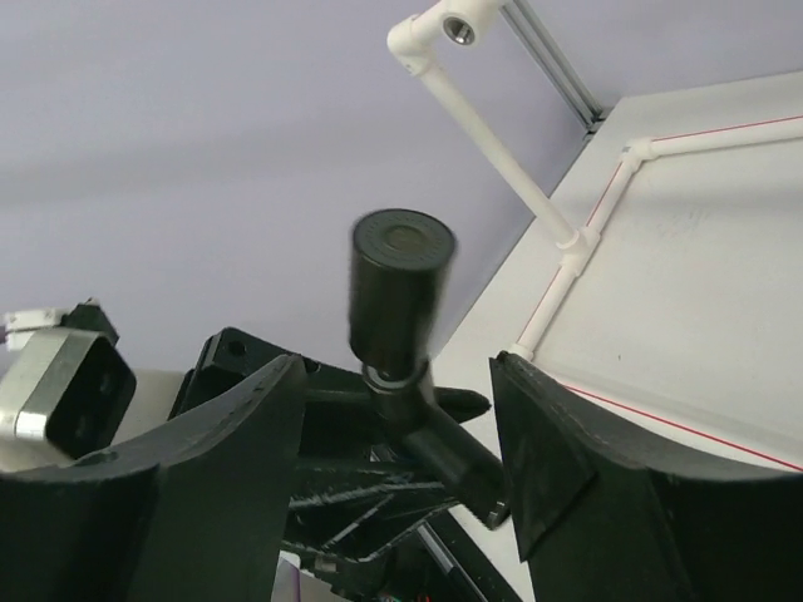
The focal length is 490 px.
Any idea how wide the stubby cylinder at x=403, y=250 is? approximately 2.5 centimetres
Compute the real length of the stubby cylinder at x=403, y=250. approximately 4.9 centimetres
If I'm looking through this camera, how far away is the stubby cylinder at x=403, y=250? approximately 12.9 centimetres
